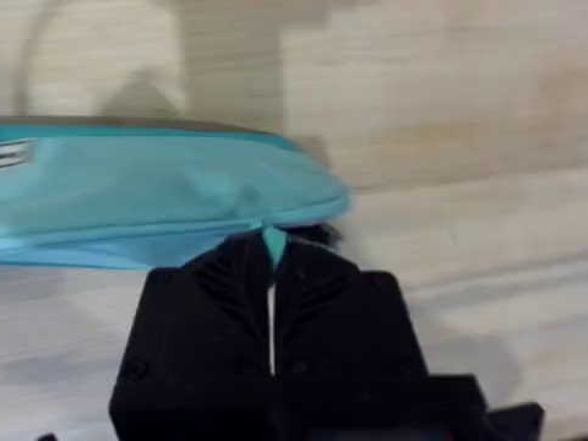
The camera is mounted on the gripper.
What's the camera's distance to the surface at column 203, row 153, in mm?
245

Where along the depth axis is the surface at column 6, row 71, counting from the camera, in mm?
238

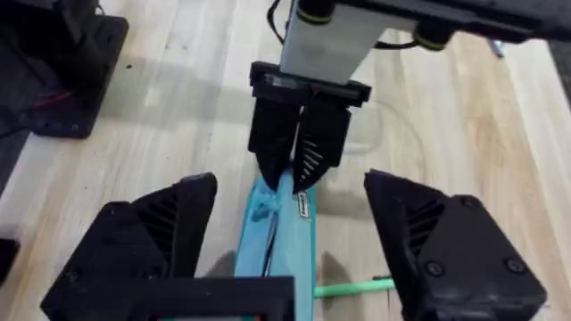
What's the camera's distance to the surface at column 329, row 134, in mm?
289

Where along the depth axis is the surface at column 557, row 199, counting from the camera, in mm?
445

